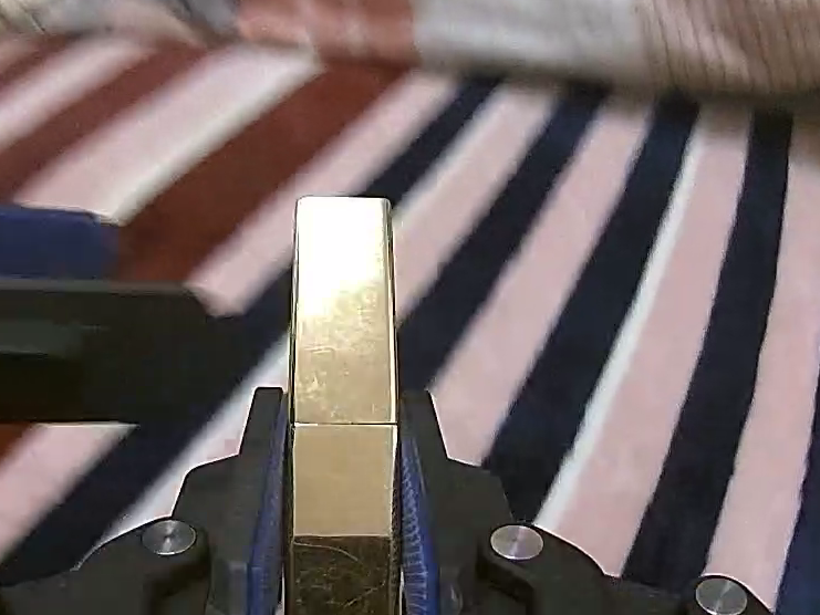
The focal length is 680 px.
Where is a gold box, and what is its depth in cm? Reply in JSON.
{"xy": [343, 425], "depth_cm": 10.9}
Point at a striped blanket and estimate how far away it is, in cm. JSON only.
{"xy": [609, 259], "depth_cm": 33.9}
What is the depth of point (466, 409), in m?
0.282
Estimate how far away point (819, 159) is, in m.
0.385
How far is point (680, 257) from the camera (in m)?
0.334
